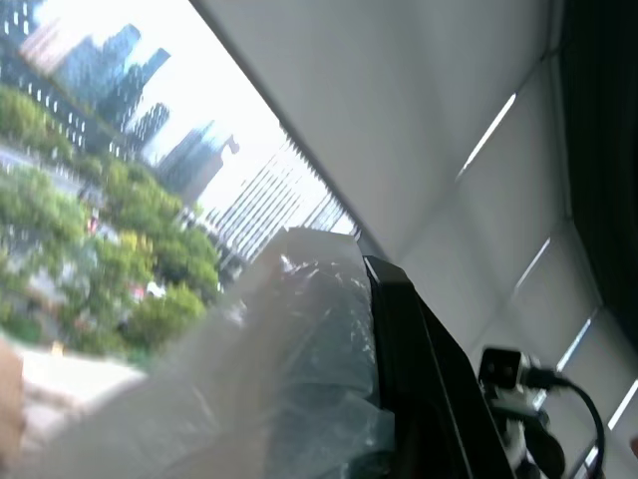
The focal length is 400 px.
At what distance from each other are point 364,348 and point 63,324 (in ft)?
3.298

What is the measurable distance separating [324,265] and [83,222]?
0.920 m

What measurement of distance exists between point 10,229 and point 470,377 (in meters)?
0.960

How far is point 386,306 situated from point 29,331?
1.012 metres

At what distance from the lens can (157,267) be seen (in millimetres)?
962

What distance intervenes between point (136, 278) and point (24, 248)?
0.757 ft

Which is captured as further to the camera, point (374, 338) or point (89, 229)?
point (89, 229)

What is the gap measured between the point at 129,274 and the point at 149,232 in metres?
0.112

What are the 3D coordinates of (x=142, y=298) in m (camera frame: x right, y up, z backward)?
(-0.433, -0.141, -0.958)

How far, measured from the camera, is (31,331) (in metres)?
0.841

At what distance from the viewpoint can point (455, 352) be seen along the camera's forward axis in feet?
0.231

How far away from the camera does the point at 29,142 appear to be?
750 millimetres

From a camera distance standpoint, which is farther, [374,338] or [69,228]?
[69,228]

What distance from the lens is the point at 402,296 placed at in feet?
0.252

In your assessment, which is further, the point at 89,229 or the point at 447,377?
the point at 89,229

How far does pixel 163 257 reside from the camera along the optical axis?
966mm

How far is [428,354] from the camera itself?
0.067 meters

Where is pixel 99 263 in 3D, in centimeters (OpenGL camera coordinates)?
(-49.9, -5.1, -88.8)

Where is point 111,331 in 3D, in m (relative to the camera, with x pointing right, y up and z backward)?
(-0.496, -0.216, -0.931)

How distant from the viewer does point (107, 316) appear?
921 millimetres

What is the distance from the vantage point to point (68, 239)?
84.0cm
